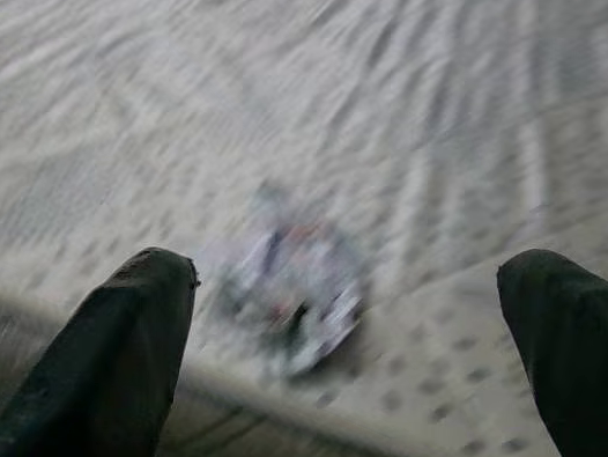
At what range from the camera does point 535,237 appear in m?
0.270

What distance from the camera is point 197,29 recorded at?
1.502ft

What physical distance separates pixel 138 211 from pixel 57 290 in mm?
65

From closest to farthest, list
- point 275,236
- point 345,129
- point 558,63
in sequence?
1. point 275,236
2. point 345,129
3. point 558,63

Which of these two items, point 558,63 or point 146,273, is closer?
point 146,273

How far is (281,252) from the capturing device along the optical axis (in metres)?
0.236

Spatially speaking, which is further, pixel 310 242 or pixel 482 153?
pixel 482 153

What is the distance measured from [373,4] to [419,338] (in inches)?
15.57

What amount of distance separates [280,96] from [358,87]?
0.213 feet

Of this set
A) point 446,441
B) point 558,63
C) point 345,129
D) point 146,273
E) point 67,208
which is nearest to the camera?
point 146,273

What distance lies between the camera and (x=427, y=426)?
199 mm

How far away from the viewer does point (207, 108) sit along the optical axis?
14.32 inches

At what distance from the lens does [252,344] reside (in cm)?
22.5

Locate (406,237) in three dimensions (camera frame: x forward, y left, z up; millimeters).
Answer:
(271, -60, -6)

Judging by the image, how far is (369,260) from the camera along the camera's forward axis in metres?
0.259

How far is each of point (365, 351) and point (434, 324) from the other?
38 mm

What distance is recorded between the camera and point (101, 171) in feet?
1.032

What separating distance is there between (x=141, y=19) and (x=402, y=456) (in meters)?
0.462

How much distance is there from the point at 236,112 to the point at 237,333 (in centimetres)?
19.0

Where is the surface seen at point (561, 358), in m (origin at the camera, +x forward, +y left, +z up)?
(0.078, -0.044, -0.022)

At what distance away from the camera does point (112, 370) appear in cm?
6.3

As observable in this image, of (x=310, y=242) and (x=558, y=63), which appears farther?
(x=558, y=63)

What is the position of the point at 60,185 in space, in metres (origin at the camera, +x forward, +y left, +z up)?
(0.307, 0.157, 0.027)
